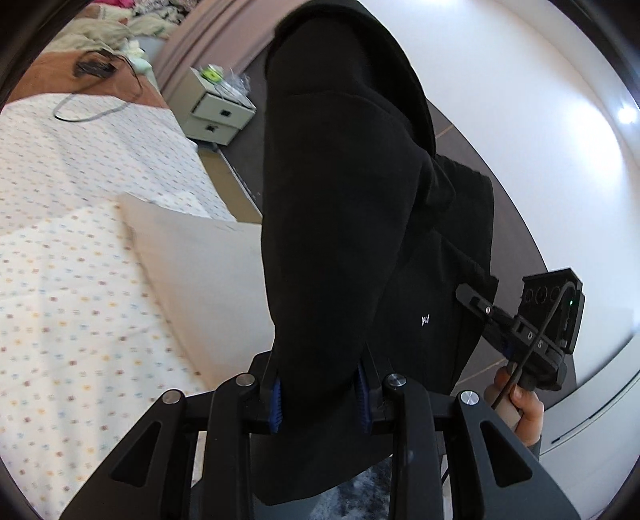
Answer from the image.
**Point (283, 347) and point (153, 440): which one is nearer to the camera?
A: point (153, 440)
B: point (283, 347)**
A

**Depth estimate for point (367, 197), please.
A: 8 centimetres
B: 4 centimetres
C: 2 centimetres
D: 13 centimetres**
A

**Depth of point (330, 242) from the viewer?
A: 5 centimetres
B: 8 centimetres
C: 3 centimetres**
B

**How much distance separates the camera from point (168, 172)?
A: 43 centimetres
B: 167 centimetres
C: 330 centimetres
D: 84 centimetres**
A

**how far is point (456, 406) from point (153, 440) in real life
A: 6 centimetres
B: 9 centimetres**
B

